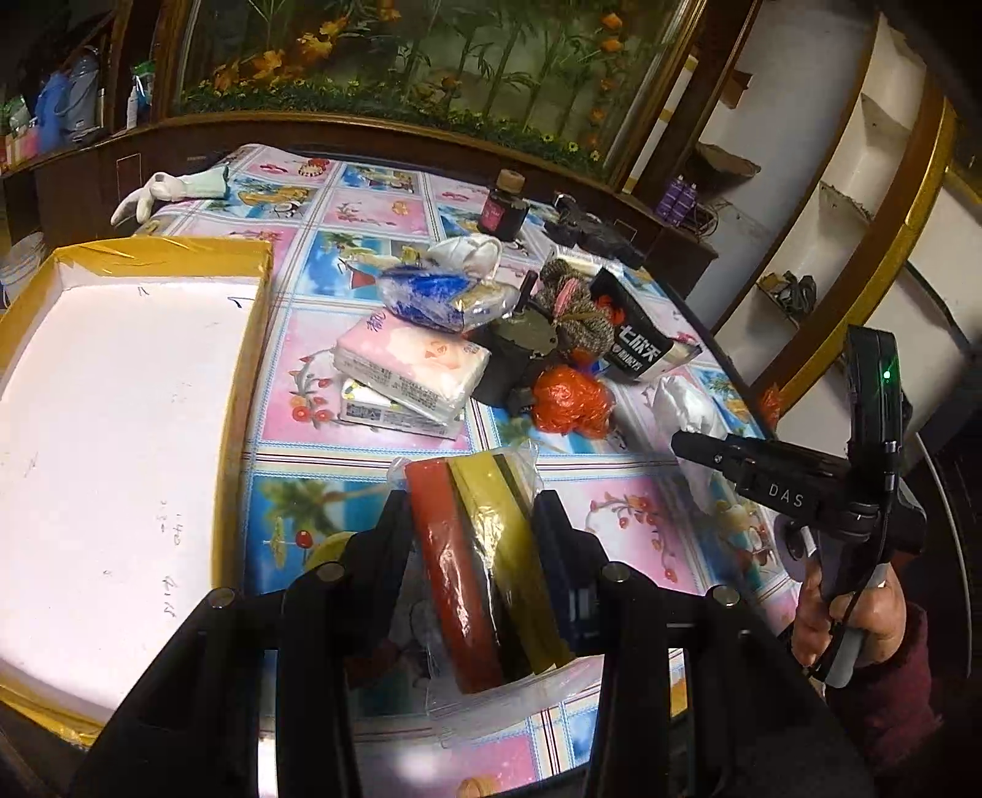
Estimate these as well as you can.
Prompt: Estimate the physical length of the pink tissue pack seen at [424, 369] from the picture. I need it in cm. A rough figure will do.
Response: It comes to about 8 centimeters.

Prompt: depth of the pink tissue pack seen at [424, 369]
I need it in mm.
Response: It's roughly 192 millimeters from the lens.

